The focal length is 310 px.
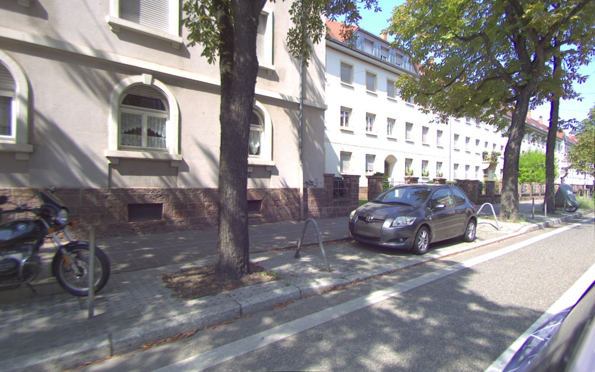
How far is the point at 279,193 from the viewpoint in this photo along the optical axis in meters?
10.2

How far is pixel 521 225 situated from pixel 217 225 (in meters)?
10.4

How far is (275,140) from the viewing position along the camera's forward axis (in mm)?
10126

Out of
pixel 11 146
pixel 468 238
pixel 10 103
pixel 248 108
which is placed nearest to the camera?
pixel 248 108

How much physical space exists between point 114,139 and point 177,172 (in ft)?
5.38

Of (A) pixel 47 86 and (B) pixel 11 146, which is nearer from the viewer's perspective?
(B) pixel 11 146

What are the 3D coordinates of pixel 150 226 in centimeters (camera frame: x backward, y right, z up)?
(-768, -357, -106)

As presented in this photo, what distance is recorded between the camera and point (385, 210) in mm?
6816

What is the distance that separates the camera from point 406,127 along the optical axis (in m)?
25.8

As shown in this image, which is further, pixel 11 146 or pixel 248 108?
pixel 11 146

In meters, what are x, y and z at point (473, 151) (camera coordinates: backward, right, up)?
(-34.13, 19.99, 3.31)

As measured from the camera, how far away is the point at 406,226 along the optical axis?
6.39 m

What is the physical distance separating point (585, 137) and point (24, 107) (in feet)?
109

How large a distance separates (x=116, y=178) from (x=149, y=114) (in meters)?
1.78

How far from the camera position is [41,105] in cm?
639

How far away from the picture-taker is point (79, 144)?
6.82 m

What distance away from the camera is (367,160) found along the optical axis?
2288 cm

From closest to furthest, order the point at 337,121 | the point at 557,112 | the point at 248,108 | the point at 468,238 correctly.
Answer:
the point at 248,108 → the point at 468,238 → the point at 557,112 → the point at 337,121

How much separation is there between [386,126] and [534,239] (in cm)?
1641

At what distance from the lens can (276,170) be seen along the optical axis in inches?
400

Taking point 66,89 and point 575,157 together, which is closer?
point 66,89

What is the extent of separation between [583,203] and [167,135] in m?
24.6

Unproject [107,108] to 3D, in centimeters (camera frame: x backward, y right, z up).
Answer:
(-710, -431, 163)
